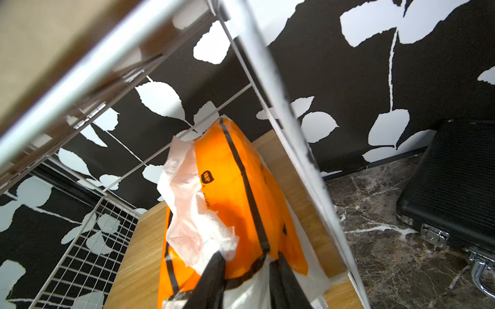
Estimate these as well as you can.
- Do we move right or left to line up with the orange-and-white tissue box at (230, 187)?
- Left
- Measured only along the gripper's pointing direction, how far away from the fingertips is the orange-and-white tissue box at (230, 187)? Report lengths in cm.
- 3 cm
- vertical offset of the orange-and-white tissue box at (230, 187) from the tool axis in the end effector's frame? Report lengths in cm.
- 2 cm up
